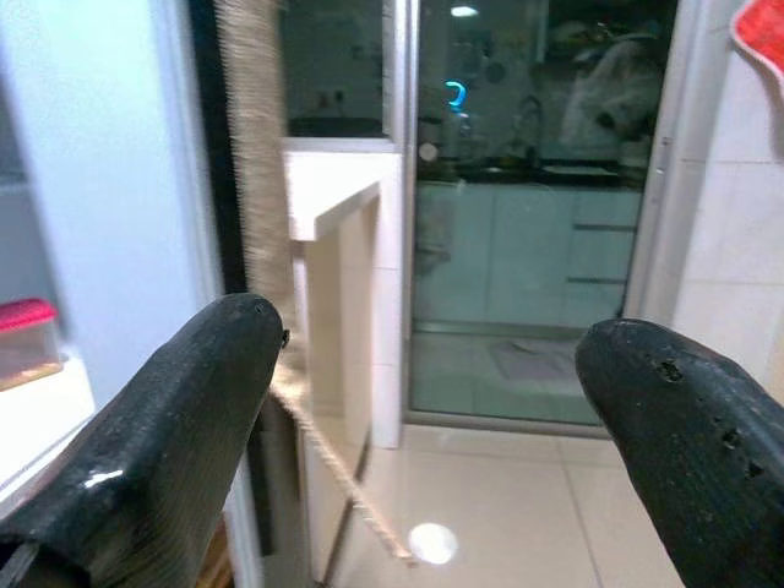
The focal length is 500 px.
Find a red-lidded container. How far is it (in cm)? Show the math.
Position in the image: (26, 338)
Edge pixels: (30, 298), (30, 380)
Size in the image = 380 - 298 = 82 px
Real size ≈ 7.9 cm
Distance from the camera = focal length · real size / size in the image = 500 · 7.9 / 82 = 48.2 cm
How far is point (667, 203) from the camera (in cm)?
106.6
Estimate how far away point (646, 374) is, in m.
0.078
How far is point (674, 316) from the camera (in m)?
1.063
